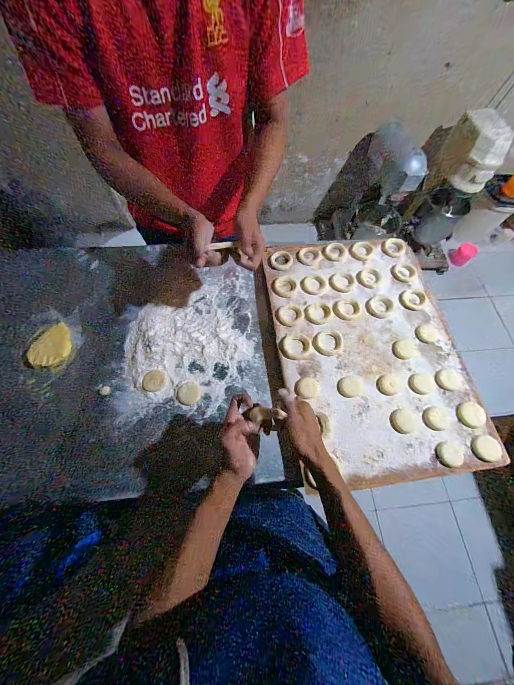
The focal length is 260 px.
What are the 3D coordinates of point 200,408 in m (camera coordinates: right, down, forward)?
(-0.126, 0.148, 0.573)

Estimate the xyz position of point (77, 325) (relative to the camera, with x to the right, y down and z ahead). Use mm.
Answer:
(-442, -41, 629)

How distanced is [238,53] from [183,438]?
0.780m

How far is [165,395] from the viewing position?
57.9 centimetres

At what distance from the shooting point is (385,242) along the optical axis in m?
0.739

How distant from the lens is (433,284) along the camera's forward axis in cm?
224.6

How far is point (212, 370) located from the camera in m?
0.610

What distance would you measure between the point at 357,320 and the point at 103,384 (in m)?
0.622

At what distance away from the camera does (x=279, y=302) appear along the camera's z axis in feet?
2.126

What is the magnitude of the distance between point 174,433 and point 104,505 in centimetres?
16.5

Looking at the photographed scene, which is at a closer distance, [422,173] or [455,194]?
[422,173]

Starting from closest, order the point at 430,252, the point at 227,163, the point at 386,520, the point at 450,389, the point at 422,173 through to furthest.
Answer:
the point at 386,520 < the point at 450,389 < the point at 227,163 < the point at 422,173 < the point at 430,252

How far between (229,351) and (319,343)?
0.217 m

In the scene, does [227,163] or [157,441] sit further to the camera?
[227,163]

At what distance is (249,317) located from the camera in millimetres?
677

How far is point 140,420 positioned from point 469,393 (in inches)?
28.78

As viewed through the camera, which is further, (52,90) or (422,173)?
(422,173)

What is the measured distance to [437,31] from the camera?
4.681 feet

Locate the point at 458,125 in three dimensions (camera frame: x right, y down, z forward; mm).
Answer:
(1167, -1258, 1482)

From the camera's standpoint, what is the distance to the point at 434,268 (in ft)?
6.584

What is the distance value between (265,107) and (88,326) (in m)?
0.666

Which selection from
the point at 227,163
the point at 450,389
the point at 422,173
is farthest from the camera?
the point at 422,173

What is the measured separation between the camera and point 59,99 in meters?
0.501
